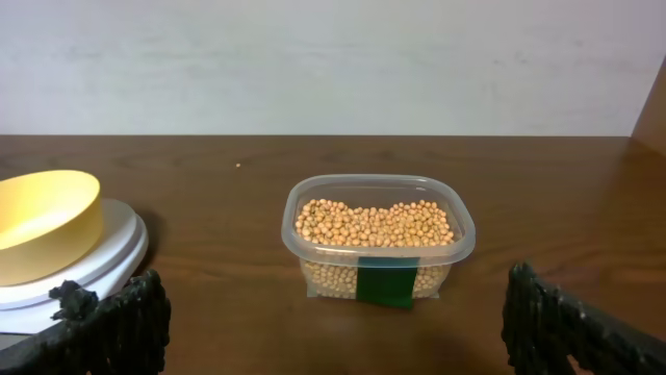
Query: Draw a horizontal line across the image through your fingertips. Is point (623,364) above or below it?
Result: Point (623,364) appears below the fingertips in the image.
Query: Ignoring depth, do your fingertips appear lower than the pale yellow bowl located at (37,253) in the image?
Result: Yes.
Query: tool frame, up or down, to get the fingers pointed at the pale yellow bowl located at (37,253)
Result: Move the gripper down.
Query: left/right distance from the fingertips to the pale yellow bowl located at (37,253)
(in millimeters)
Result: It's 218 mm left.
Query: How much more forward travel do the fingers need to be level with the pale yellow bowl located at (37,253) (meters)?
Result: 0.132 m along the approach axis.
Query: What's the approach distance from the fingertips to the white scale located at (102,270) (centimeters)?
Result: About 15.3 cm along the axis.
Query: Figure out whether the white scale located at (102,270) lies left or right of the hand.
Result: Left, no doubt.
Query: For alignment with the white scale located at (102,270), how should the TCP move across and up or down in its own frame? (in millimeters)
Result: Move the gripper 192 mm left and 110 mm down.
